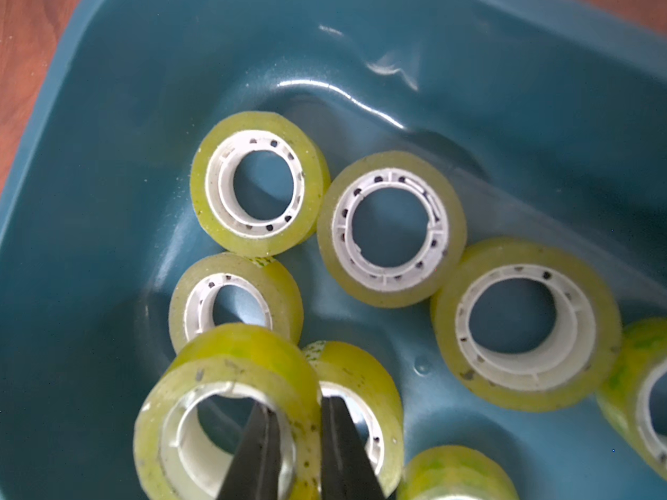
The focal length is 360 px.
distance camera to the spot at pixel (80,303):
5 inches
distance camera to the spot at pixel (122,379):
5 inches
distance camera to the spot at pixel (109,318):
5 inches
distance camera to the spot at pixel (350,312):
5 inches
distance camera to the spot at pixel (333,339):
5 inches
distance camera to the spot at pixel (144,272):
6 inches
